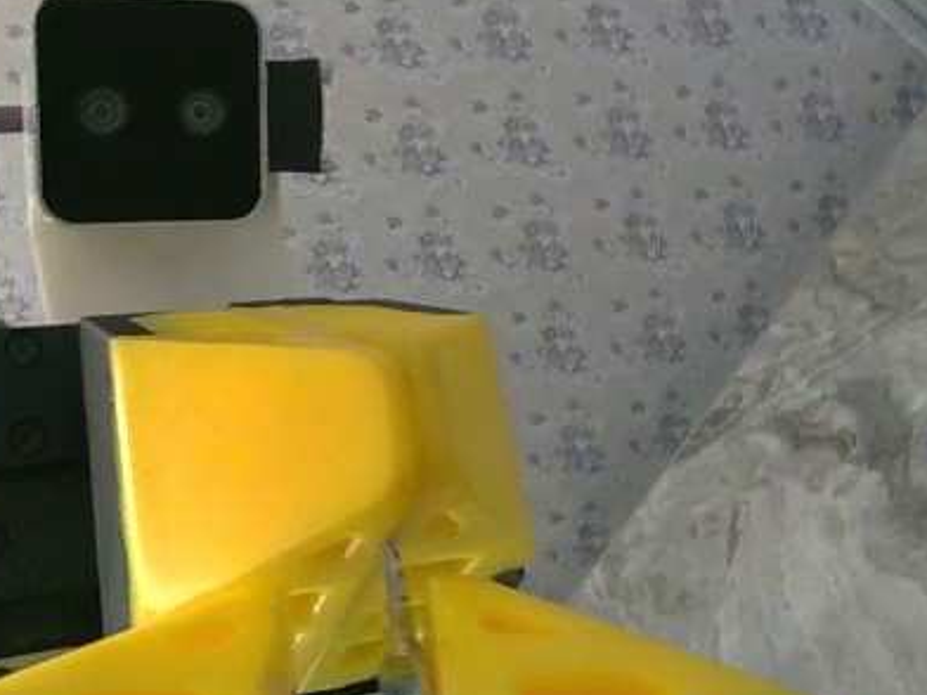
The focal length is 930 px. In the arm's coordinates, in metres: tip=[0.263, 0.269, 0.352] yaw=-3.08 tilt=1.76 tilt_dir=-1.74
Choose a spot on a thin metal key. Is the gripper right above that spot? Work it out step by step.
Thin metal key: pixel (405, 681)
Going straight down, the gripper lands at: (359, 623)
Error right in the image: about 0.000 m
Error up in the image: about -0.004 m
Image right, in the arm's axes = (cos(yaw), sin(yaw)) = (cos(-3.08), sin(-3.08)) = (-0.998, -0.062)
Image up, in the arm's axes = (-sin(yaw), cos(yaw)) = (0.062, -0.998)
Move = error right * image right + error up * image up = 0.000 * (-0.998, -0.062) + (-0.004) * (0.062, -0.998) = (0.000, 0.004) m
Target = tip + move = (0.263, 0.269) + (0.000, 0.004) = (0.263, 0.273) m
Length of the move = sqrt(0.000^2 + 0.004^2) = 0.004 m
Lined up (within 0.02 m)? 0.004 < 0.02, so yes
